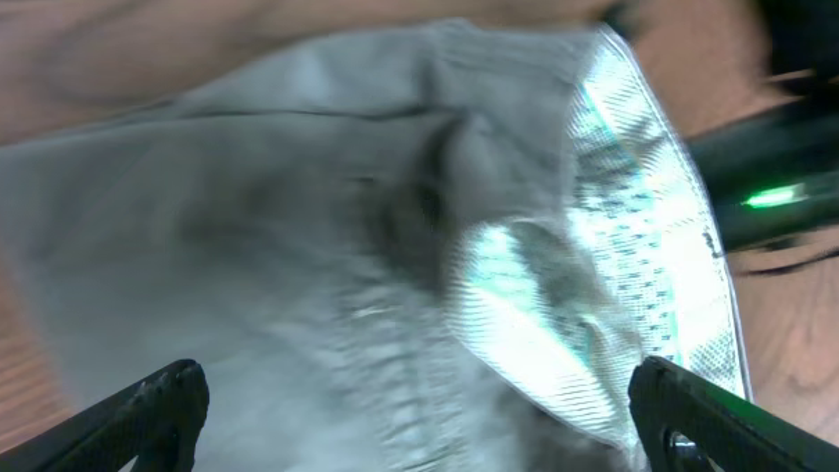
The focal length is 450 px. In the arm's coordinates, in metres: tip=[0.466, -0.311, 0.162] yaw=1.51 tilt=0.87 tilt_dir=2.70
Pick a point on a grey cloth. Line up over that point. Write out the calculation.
Grey cloth: pixel (228, 226)
Spot straight below the gripper: (293, 377)
Error right in the image: about -0.044 m
Error up in the image: about 0.076 m
Image right, in the arm's axes = (cos(yaw), sin(yaw)) = (cos(1.51), sin(1.51)) = (0.061, 0.998)
Image up, in the arm's axes = (-sin(yaw), cos(yaw)) = (-0.998, 0.061)
Move = error right * image right + error up * image up = -0.044 * (0.061, 0.998) + 0.076 * (-0.998, 0.061) = (-0.079, -0.039) m
Target = tip + move = (0.466, -0.311) + (-0.079, -0.039) = (0.387, -0.350) m
Distance to move = sqrt((-0.079)^2 + (-0.039)^2) = 0.088 m
Lined up before moving (within 0.02 m)? 0.088 >= 0.02, so no
